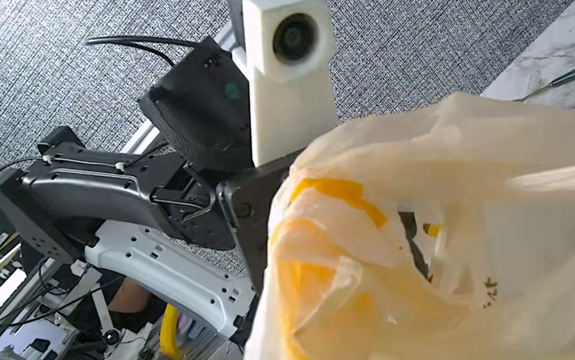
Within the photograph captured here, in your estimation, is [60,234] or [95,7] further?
[95,7]

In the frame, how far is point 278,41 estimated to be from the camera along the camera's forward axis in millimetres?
166

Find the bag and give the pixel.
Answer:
[571, 317]

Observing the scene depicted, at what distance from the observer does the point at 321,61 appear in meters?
0.176

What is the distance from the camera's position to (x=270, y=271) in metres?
0.125

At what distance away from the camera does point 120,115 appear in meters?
0.819

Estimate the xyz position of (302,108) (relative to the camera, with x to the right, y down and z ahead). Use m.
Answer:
(0.009, -0.031, 0.190)

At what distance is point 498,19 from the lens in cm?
74.0

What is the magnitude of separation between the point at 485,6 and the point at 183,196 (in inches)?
27.53

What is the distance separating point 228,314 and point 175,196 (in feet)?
0.684

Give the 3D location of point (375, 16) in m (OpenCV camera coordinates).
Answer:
(0.172, -0.289, 0.744)

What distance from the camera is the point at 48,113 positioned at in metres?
0.822

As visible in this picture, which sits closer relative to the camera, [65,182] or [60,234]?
[65,182]

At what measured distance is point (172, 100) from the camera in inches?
9.92

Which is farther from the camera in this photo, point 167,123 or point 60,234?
point 60,234

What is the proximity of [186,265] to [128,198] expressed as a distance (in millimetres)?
150

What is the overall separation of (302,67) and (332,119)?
3.5cm

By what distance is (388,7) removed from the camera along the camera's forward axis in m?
0.739
